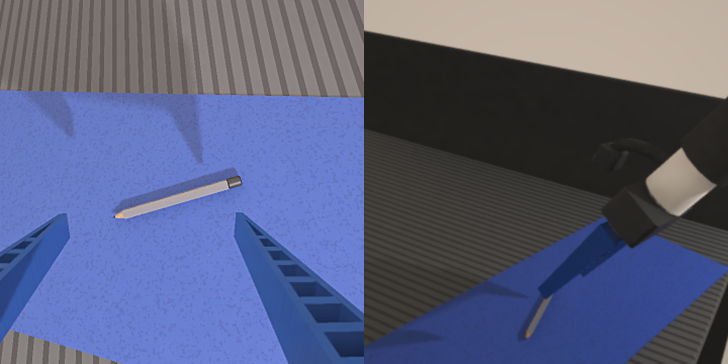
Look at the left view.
**Is the pointing axis of your fingers within 5 centimetres of the pencil seen at (180, 197)?**
yes

**If the gripper moves 10 centimetres in the direction it points, is it still short of the pencil seen at (180, 197), or not?**
no

